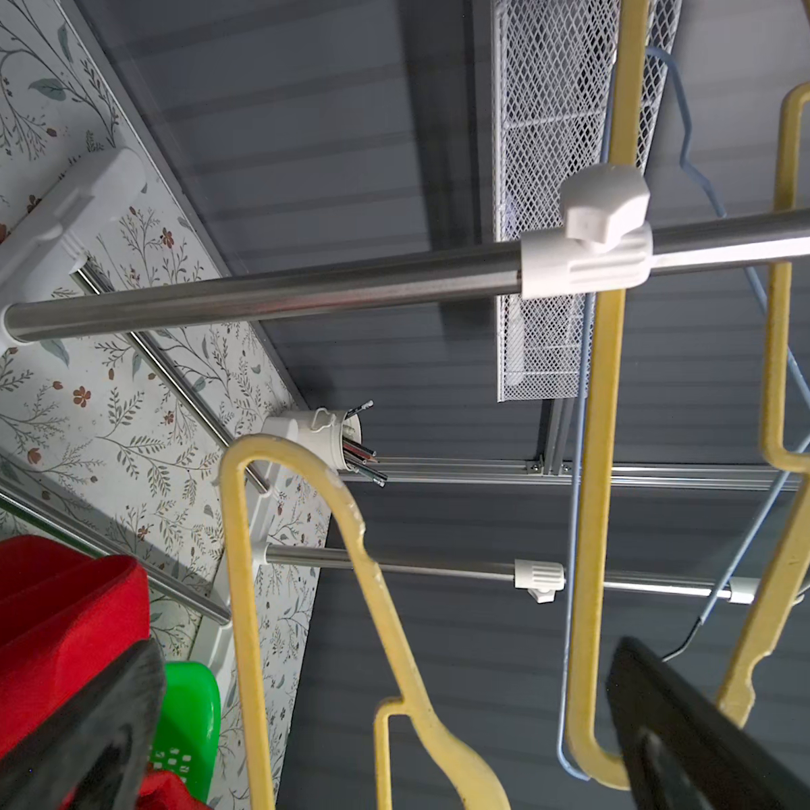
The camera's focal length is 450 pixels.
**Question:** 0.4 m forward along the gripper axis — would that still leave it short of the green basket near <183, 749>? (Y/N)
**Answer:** N

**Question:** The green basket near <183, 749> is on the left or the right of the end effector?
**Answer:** left

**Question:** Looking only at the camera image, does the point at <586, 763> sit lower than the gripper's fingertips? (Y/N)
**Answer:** Y

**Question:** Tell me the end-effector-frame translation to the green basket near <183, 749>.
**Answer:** left 0.171 m, down 0.334 m, forward 0.159 m

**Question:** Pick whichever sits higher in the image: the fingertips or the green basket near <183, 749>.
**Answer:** the fingertips

